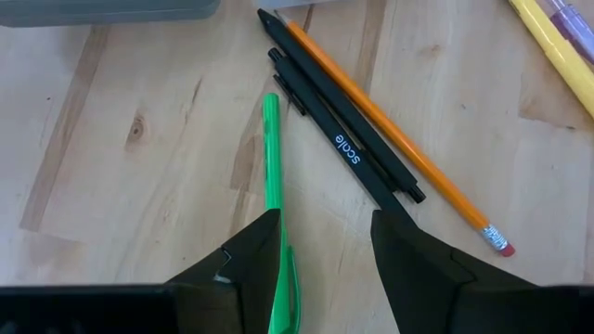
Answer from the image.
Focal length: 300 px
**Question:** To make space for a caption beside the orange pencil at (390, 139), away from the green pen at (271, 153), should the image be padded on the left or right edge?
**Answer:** Right.

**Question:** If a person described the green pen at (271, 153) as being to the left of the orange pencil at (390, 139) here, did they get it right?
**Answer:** Yes.

